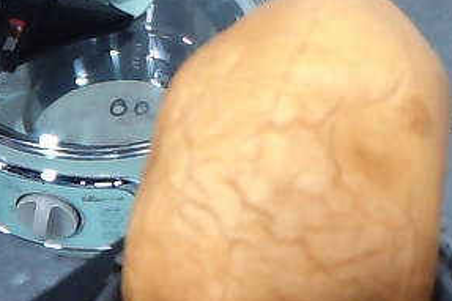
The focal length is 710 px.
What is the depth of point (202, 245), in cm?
9.5
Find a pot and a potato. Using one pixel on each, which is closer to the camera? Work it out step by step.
Pot: pixel (70, 170), depth ~ 42.1 cm
Potato: pixel (288, 234), depth ~ 9.4 cm
Compare the depths: 9.4 < 42.1
Closer: potato
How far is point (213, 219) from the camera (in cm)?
9.6
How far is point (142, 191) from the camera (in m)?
0.11
